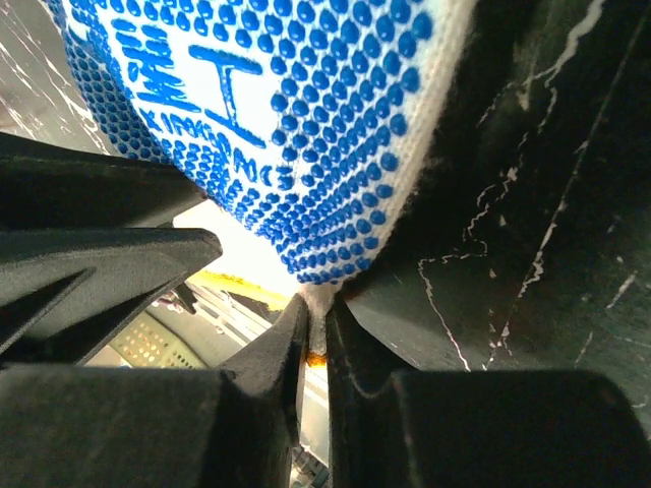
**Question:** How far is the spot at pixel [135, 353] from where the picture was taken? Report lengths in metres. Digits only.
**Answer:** 0.692

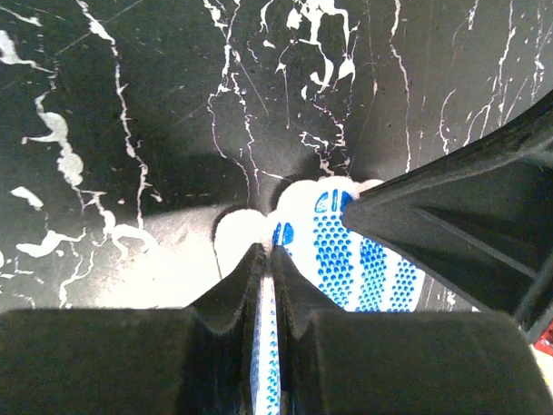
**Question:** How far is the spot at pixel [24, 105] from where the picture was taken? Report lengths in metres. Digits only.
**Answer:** 0.124

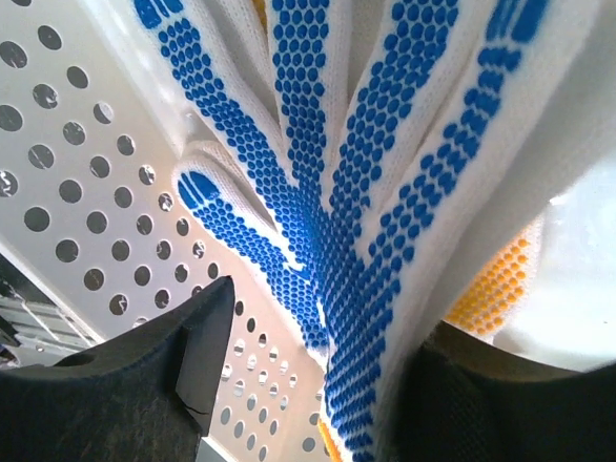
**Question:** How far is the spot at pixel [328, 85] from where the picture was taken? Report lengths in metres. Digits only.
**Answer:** 0.116

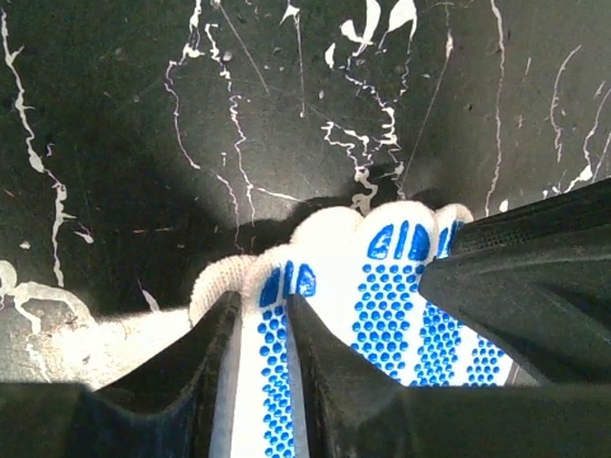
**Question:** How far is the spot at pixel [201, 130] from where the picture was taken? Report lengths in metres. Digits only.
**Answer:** 0.130

